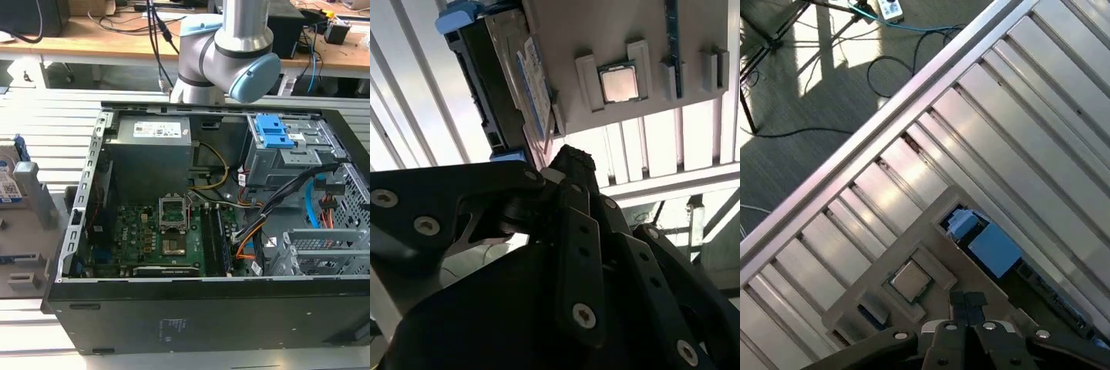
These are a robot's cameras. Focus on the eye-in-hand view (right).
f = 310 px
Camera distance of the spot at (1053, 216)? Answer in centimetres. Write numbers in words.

thirty-three centimetres

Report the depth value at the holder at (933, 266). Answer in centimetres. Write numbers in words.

thirty-two centimetres

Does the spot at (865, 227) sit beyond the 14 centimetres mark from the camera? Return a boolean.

true

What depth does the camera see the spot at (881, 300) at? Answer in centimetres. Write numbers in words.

thirty-two centimetres

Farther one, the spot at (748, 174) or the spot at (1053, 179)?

the spot at (748, 174)

